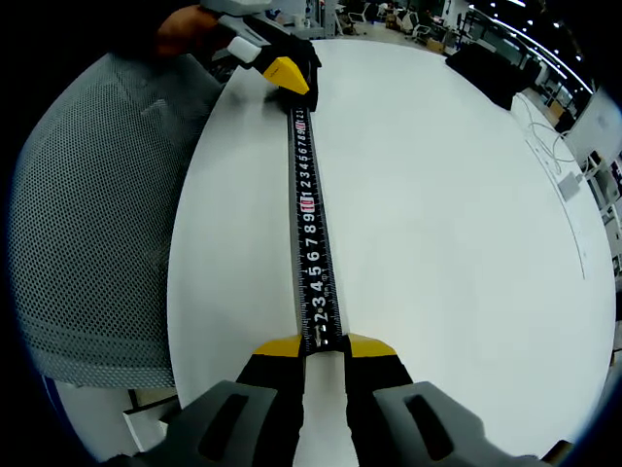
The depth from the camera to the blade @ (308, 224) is 14.4cm.
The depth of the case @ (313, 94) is 18.9cm.
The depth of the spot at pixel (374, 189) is 16.8cm.
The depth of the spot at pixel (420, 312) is 13.0cm.
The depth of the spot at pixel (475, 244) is 14.6cm.
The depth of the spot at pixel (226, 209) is 16.5cm.
